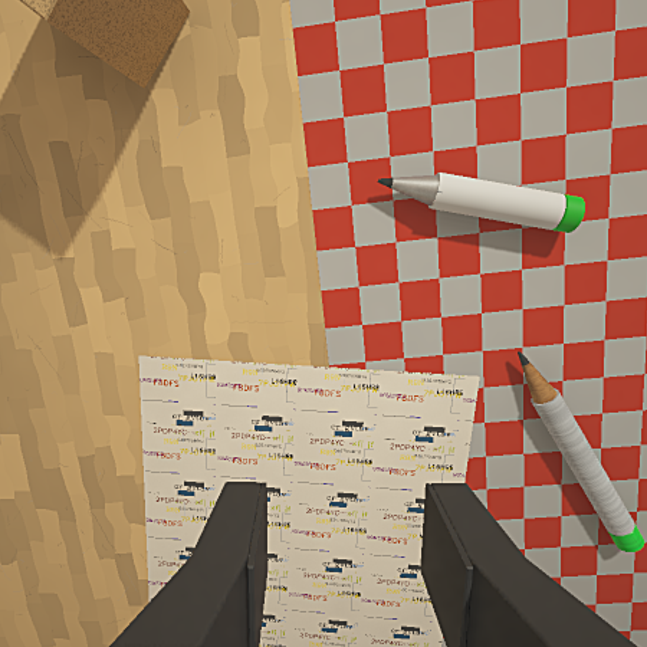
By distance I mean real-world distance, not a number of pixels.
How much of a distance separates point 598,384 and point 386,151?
18.7 cm

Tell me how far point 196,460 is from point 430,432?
0.500 feet

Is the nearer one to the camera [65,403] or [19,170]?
[19,170]

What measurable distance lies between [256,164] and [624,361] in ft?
0.797

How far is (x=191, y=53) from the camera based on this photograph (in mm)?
238

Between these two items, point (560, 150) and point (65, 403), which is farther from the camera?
point (65, 403)

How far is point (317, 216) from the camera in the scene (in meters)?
0.256

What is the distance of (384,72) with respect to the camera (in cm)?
23.9

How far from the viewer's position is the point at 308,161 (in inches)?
9.83

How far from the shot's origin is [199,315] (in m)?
0.271

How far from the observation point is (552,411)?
26.5cm

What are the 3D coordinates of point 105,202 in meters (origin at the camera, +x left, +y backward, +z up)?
(0.127, -0.256, 0.071)

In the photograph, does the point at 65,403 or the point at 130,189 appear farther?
the point at 65,403

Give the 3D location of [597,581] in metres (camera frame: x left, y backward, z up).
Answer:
(-0.182, -0.309, -0.172)

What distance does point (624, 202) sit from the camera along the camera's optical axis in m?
0.253

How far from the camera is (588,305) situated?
0.266 m

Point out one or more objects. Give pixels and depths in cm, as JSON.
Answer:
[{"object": "marker", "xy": [493, 200], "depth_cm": 23.5}]
